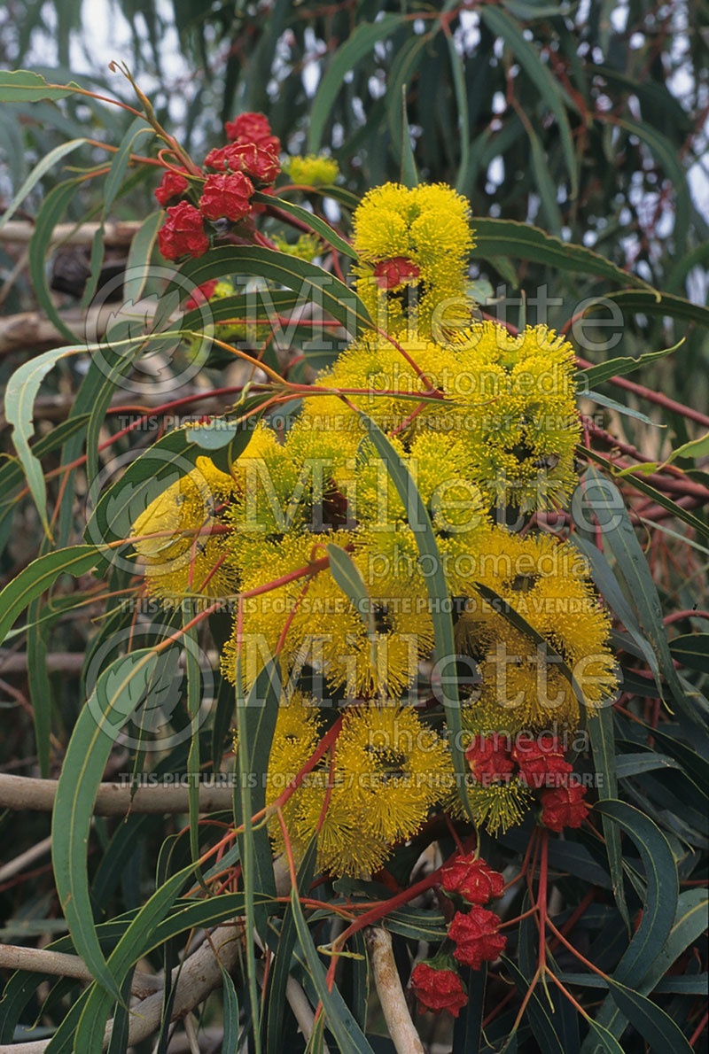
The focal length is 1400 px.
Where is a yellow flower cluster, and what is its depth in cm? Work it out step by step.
Pixel: (355, 506)
Edge pixels: (366, 870), (435, 189)
Size in pixels = √((435 − 366)² + (870 − 189)²) = 684 px
Actual size ≈ 28.9 cm
Distance from the camera = focal length × actual size ÷ size in pixels = 1400 × 28.9 ÷ 684 = 59.2 cm
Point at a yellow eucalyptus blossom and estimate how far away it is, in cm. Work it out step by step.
Pixel: (547, 612)
Edge pixels: (524, 537), (547, 726)
Size in pixels = √((547 − 524)² + (726 − 537)²) = 190 px
Actual size ≈ 8.3 cm
Distance from the camera = focal length × actual size ÷ size in pixels = 1400 × 8.3 ÷ 190 = 61.2 cm
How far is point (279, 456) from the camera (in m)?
0.59
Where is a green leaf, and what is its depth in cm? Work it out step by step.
Pixel: (433, 590)
Edge pixels: (364, 414), (465, 805)
Size in pixels = √((465 − 364)² + (805 − 414)²) = 404 px
Actual size ≈ 15.1 cm
Distance from the camera = focal length × actual size ÷ size in pixels = 1400 × 15.1 ÷ 404 = 52.3 cm
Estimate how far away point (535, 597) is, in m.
0.60
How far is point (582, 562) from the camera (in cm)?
62.8
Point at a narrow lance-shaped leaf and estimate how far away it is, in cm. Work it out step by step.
Pixel: (83, 797)
Edge pixels: (93, 974), (115, 661)
Size in pixels = √((115 − 93)² + (974 − 661)²) = 314 px
Actual size ≈ 12.0 cm
Distance from the camera = focal length × actual size ÷ size in pixels = 1400 × 12.0 ÷ 314 = 53.5 cm
